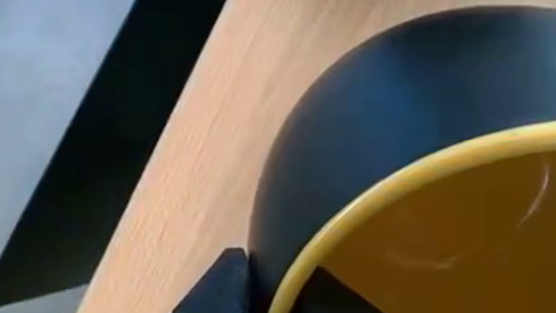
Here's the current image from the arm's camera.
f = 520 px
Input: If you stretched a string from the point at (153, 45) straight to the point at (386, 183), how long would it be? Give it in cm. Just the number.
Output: 54.5
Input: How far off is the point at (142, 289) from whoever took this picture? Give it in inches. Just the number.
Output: 7.7
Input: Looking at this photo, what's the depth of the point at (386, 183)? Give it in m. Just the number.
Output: 0.076
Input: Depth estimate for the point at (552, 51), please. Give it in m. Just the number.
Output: 0.088
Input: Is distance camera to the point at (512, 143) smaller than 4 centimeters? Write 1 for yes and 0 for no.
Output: 0
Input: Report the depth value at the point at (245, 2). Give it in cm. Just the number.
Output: 21.8
